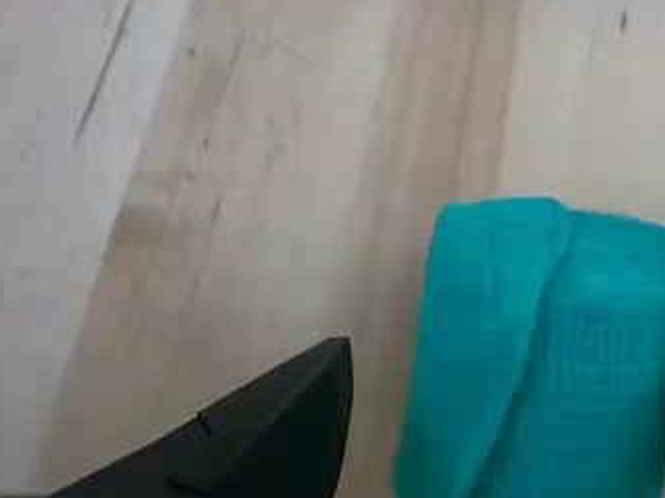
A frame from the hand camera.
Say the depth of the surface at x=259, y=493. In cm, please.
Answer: 7 cm.
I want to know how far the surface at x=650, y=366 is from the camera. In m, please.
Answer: 0.09 m.
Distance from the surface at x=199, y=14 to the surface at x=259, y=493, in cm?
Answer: 11 cm.
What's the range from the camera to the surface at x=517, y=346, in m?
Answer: 0.09 m.
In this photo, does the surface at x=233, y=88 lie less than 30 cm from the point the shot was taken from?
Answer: Yes.
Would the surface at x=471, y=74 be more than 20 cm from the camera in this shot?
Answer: No.
